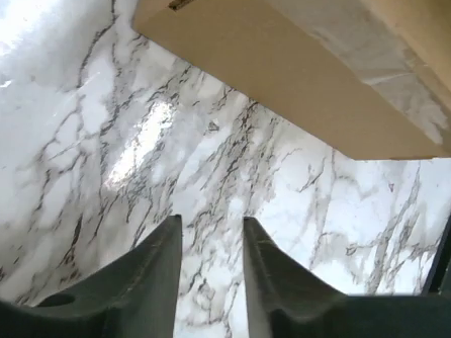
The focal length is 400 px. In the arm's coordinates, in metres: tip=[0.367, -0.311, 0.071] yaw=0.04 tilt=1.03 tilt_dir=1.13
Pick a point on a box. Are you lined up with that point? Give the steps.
Box: at (339, 26)
Where the gripper would land, going straight down: (149, 214)
Error right in the picture ~ 0.033 m
Error up in the picture ~ 0.072 m
Picture right, in the arm's axes = (cos(yaw), sin(yaw)) = (cos(0.04), sin(0.04)) = (0.999, 0.040)
Picture up, in the arm's axes = (-sin(yaw), cos(yaw)) = (-0.040, 0.999)
Move = error right * picture right + error up * picture up = 0.033 * (0.999, 0.040) + 0.072 * (-0.040, 0.999) = (0.030, 0.073) m
New position = tip + move = (0.367, -0.311) + (0.030, 0.073) = (0.397, -0.238) m
Length of the move = sqrt(0.030**2 + 0.073**2) = 0.079 m
Lined up (within 0.02 m)? 0.079 >= 0.02, so no
